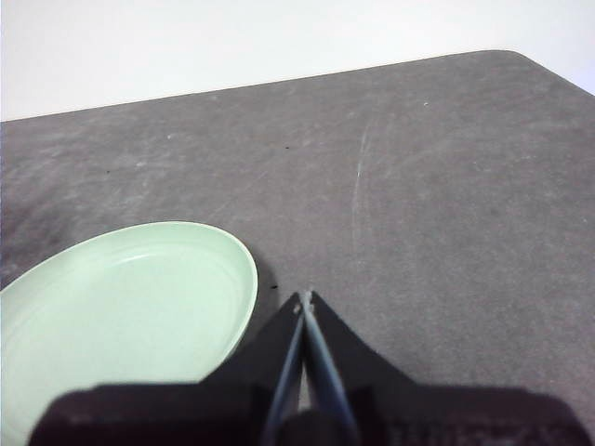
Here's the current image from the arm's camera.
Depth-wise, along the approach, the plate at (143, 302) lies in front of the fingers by 154mm.
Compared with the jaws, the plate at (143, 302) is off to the left.
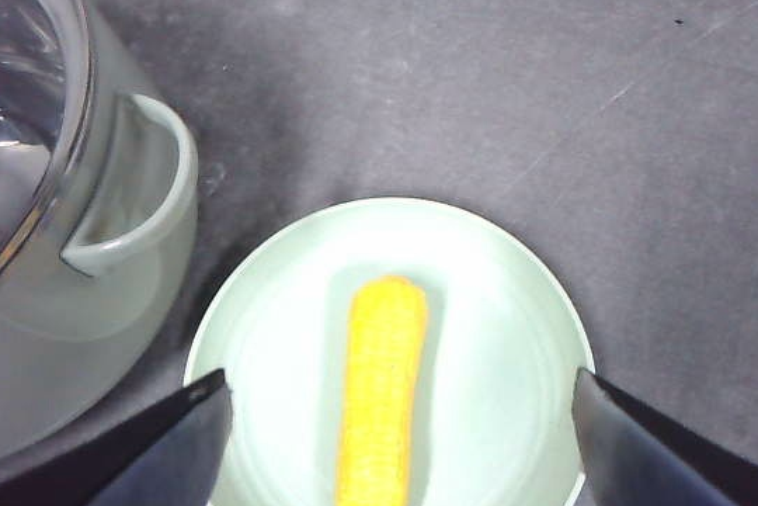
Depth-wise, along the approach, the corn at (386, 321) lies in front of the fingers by 159mm.
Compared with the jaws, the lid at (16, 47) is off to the left.
